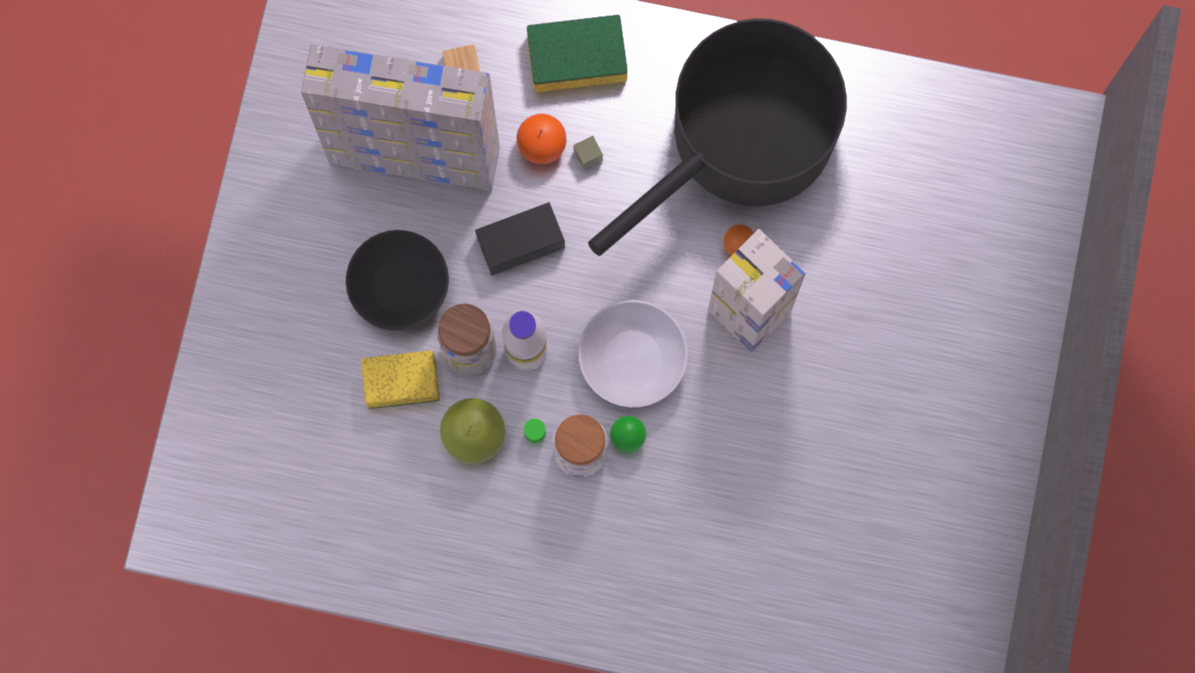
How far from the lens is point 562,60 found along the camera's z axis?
2885 mm

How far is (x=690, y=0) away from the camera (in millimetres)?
3641

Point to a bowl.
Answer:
(397, 280)

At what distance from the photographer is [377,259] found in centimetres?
286.5

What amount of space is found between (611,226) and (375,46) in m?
0.41

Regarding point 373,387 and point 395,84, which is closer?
point 395,84

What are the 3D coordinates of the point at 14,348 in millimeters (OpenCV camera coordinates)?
(-854, 17, 3534)

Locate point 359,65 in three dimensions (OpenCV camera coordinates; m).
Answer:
(-0.258, -0.294, 2.618)

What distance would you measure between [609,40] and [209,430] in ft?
2.18

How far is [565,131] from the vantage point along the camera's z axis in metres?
2.87

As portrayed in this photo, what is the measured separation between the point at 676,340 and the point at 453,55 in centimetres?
44.0

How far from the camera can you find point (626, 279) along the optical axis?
2.87 m

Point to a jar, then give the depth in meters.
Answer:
(580,446), 2.733 meters

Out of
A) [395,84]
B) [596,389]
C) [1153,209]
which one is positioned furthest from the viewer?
[1153,209]

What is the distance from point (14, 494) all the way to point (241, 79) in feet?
2.29

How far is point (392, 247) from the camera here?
9.393 feet

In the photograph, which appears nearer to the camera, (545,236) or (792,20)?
(545,236)

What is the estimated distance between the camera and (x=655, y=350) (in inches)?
112.15

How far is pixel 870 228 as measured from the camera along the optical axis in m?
2.88
